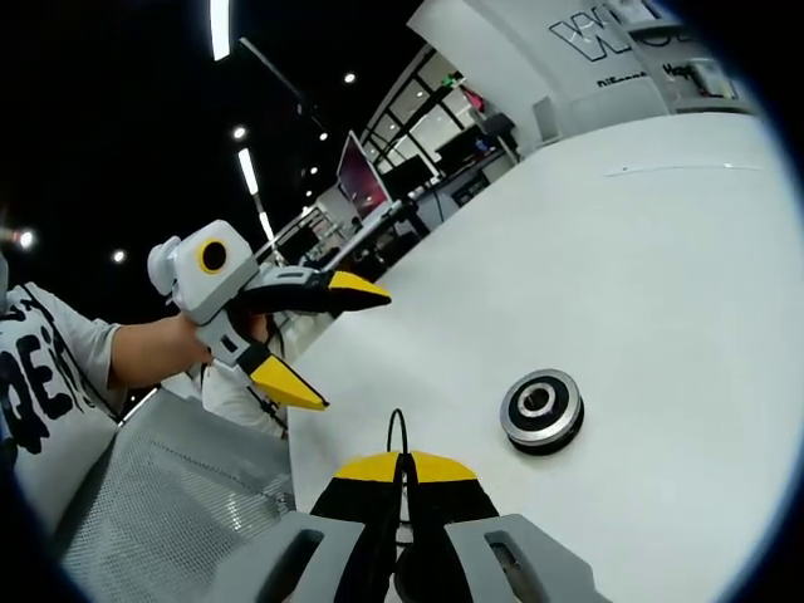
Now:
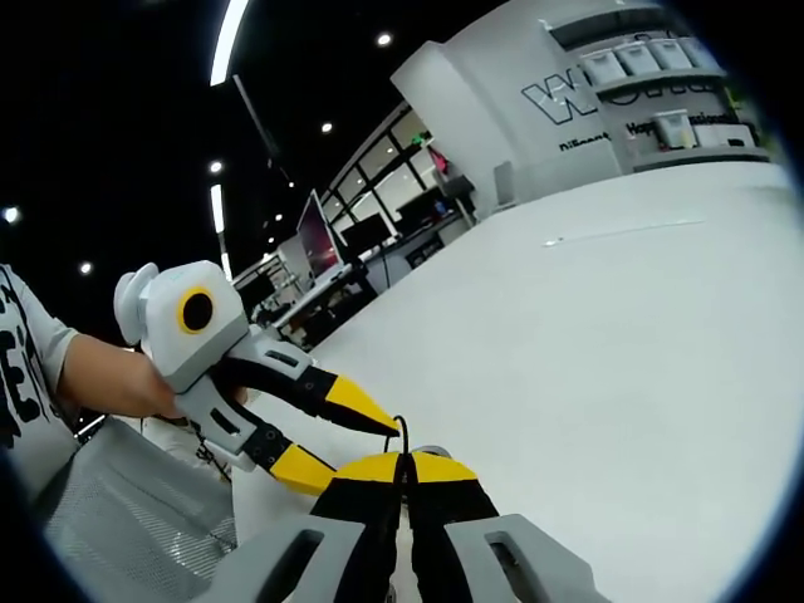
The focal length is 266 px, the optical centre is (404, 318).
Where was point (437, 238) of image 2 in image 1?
[482, 175]
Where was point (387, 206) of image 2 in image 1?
[425, 148]
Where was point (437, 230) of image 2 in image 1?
[481, 168]
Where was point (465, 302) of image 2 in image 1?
[531, 229]
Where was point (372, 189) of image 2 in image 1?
[407, 132]
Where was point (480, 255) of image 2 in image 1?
[536, 185]
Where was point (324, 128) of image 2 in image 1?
[347, 79]
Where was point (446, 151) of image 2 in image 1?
[480, 89]
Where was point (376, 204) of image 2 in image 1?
[413, 146]
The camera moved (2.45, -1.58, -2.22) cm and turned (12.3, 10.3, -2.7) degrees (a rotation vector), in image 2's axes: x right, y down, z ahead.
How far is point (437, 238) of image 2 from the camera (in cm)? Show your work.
Match in image 1: (482, 175)
Lens distortion: too large to triangulate
Estimated depth ≈ 230.6 cm
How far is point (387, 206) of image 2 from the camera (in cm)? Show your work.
Match in image 1: (425, 148)
Lens distortion: too large to triangulate
Estimated depth ≈ 417.8 cm
